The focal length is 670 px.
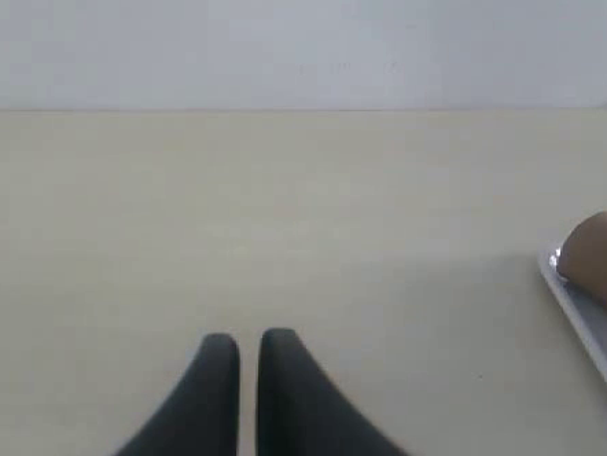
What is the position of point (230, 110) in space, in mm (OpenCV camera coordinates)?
(-77, -123, 701)

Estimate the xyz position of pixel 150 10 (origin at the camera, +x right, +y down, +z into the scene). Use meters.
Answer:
(-0.147, -0.209, 0.642)

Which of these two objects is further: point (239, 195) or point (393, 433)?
point (239, 195)

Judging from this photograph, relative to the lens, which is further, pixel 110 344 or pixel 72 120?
pixel 72 120

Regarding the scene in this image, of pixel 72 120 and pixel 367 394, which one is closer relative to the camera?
pixel 367 394

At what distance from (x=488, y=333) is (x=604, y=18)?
40.6cm

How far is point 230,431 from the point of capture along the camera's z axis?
8.1 centimetres

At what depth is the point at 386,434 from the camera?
0.341 meters

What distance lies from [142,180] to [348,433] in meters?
0.507

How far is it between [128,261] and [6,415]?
0.145 meters

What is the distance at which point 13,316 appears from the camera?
0.407 meters

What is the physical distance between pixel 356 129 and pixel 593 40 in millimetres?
241

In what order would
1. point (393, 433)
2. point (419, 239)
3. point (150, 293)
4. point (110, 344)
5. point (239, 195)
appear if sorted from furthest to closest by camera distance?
point (239, 195)
point (419, 239)
point (150, 293)
point (110, 344)
point (393, 433)

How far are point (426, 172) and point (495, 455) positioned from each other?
0.991ft

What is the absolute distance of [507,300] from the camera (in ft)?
1.442

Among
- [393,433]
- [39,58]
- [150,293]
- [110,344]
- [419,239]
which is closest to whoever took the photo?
[393,433]

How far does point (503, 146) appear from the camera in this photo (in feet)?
2.097

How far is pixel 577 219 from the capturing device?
0.529 m

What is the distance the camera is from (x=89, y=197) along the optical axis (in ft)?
1.769

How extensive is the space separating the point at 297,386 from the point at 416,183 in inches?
19.44

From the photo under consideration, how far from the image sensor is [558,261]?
452 mm

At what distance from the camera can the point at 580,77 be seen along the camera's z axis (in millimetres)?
702

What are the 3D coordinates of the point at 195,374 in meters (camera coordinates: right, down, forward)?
(-0.015, 0.021, 0.095)
